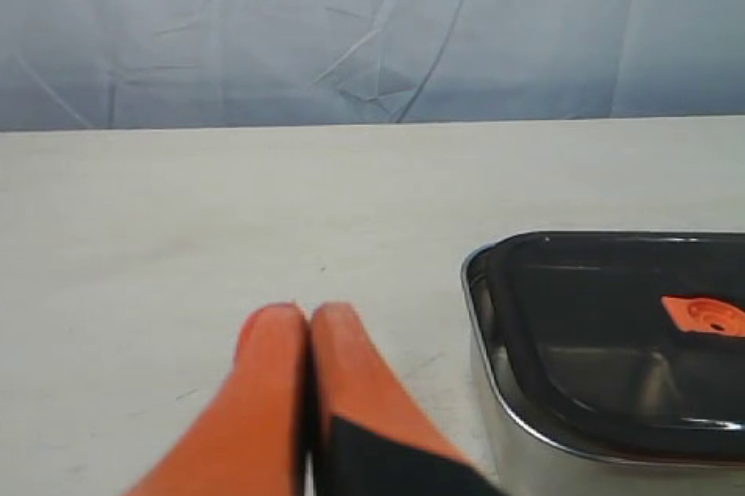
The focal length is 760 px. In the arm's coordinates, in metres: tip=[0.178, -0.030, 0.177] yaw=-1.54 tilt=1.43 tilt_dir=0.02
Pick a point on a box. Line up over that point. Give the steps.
Box: at (550, 476)
Going straight down, the gripper lands: below the picture
Offset right in the picture: about 0.109 m
Offset up in the picture: about 0.120 m
Picture right, in the arm's axes = (cos(yaw), sin(yaw)) = (cos(-1.54), sin(-1.54)) = (0.031, -1.000)
Picture up, in the arm's axes = (-sin(yaw), cos(yaw)) = (1.000, 0.031)
Move = offset right * picture right + offset up * picture up = 0.109 * (0.031, -1.000) + 0.120 * (1.000, 0.031) = (0.123, -0.105) m
Target = tip + move = (0.178, -0.030) + (0.123, -0.105) = (0.301, -0.135) m
Length of the move = sqrt(0.123^2 + (-0.105)^2) = 0.162 m
Lined up before the move (within 0.02 m)? 0.162 >= 0.02, so no
